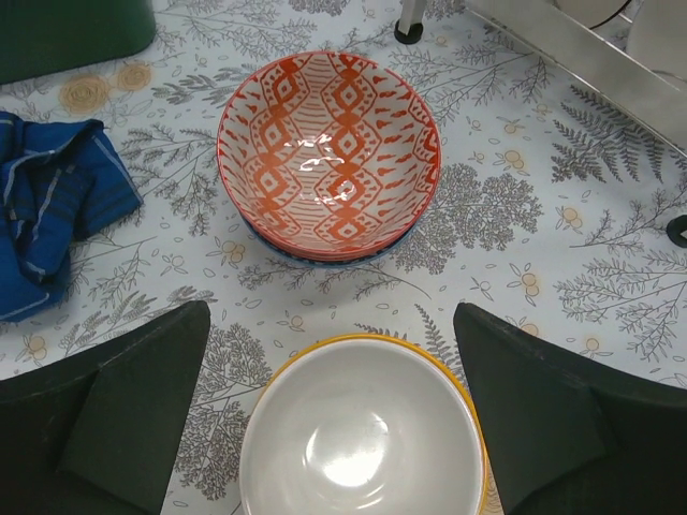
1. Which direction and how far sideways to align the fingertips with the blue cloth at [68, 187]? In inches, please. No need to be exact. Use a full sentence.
Centering the tool tip on the blue cloth at [68, 187] calls for a sideways translation of 7 in left.
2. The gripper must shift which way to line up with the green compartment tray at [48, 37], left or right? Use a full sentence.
The green compartment tray at [48, 37] is positioned to the gripper's left.
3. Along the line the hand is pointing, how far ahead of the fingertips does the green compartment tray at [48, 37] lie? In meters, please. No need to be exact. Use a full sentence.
Along where the gripper points, the separation between its tips and the green compartment tray at [48, 37] is 0.23 m.
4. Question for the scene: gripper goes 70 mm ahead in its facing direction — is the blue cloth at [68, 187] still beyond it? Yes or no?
yes
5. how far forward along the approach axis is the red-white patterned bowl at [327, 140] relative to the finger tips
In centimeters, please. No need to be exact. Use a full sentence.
Along the tool axis, the red-white patterned bowl at [327, 140] sits beyond the tool tip by 15 cm.
